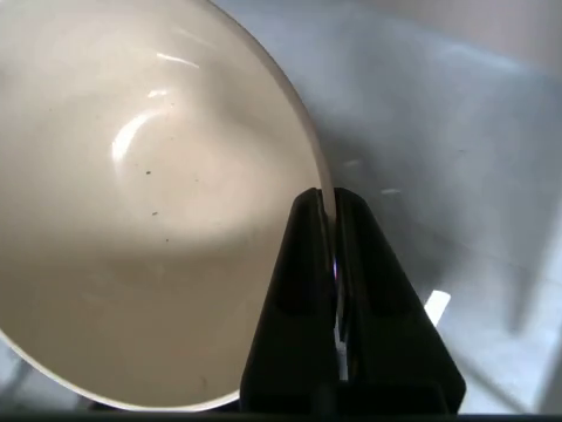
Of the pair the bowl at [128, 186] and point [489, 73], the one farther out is point [489, 73].
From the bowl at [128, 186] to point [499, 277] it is 0.603m.
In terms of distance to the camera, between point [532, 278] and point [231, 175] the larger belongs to point [532, 278].
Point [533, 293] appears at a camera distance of 0.588m.
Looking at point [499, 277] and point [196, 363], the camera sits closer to point [196, 363].
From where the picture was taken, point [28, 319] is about 0.164m away.
